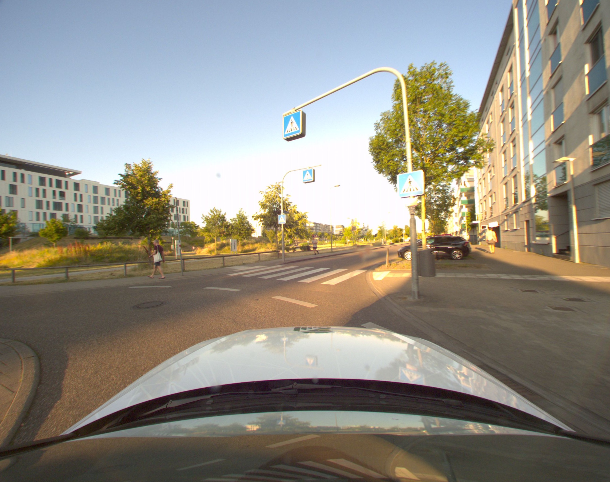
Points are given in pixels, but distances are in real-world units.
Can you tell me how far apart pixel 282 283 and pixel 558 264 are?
11.3m

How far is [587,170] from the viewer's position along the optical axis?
9198mm

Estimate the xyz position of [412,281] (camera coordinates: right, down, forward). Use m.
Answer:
(3.48, 1.40, 7.70)

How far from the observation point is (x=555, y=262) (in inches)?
398

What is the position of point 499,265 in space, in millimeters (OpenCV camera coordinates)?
(8388, 1118, 10072)

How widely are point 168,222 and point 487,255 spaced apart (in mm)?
21143

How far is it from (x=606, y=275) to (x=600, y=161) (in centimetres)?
461

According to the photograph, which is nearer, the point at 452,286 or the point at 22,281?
the point at 452,286

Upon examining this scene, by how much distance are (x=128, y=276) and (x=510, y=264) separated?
18.0 metres

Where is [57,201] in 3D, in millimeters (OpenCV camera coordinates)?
(-77714, -11553, 70386)

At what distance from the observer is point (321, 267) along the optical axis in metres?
12.4

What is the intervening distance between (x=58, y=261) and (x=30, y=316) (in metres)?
19.3

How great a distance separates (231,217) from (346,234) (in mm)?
39934

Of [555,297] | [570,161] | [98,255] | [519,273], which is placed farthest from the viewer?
[98,255]

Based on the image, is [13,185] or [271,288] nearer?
[271,288]

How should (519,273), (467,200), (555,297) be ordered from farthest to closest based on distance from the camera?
(467,200) → (519,273) → (555,297)

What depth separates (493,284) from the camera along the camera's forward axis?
21.4 feet

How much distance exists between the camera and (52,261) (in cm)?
1862

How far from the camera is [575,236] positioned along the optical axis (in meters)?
10.1

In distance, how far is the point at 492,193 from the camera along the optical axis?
26.0 meters

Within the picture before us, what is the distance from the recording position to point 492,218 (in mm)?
26273

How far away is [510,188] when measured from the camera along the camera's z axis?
63.5ft
